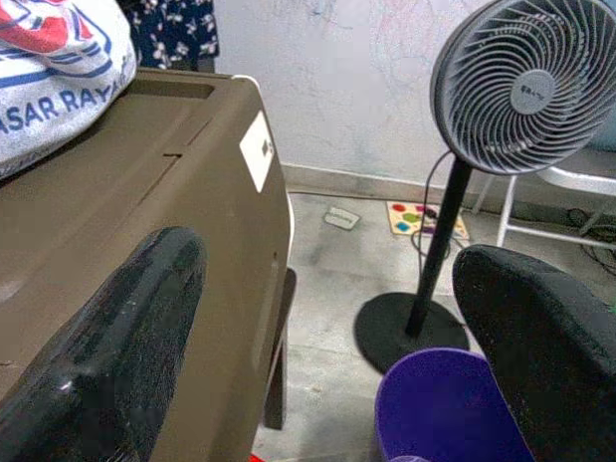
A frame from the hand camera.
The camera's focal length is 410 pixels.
distance from camera to point (309, 408) in centimeters? Just the number. Answer: 87.6
What's the length of the vector from point (29, 283) to point (309, 408) in centimeters? Just the number. Answer: 78.8
Which lies at a shorter distance from the camera: point (107, 159) or point (594, 332)? Answer: point (594, 332)
what is the distance from camera to point (322, 366) minus the distance to point (499, 139)
In centimeters, please. Just the number. Answer: 33.3
whats closer to the camera point (44, 184) or point (29, 283) Answer: point (29, 283)
How distant is point (44, 184) from point (322, 366) in centimeters? Just the number. Answer: 79.8
